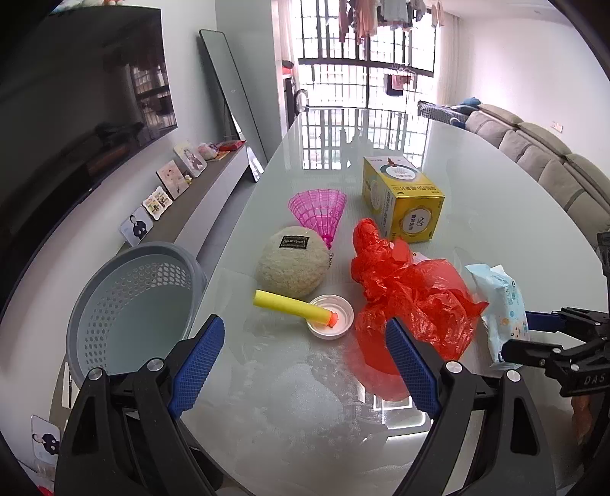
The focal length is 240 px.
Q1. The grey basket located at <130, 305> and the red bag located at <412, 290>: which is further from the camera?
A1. the grey basket

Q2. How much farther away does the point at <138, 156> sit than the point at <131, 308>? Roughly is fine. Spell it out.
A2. twenty-one inches

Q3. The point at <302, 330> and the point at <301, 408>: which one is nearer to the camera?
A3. the point at <301, 408>

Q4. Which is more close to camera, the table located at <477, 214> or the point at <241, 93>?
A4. the table located at <477, 214>

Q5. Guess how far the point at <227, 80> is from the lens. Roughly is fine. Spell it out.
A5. fifty-seven inches

